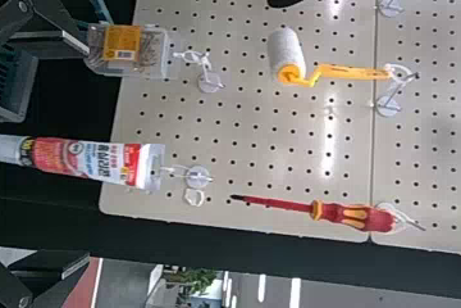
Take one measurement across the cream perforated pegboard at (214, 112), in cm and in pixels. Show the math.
Physical size ≈ 39.9 cm
Opposite edges: (117, 106), (372, 122)
Size in the image = √((372 − 117)² + (122 − 106)²) = 256 px
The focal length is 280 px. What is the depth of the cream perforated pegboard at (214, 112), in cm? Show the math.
Distance from the camera = focal length × physical size / size in the image = 280 × 39.9 / 256 = 43.6 cm
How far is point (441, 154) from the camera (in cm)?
43.3
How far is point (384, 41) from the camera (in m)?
0.461
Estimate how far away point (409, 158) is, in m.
0.431
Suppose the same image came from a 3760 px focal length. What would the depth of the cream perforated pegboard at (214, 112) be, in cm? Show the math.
Distance from the camera = focal length × physical size / size in the image = 3760 × 39.9 / 256 = 586.0 cm
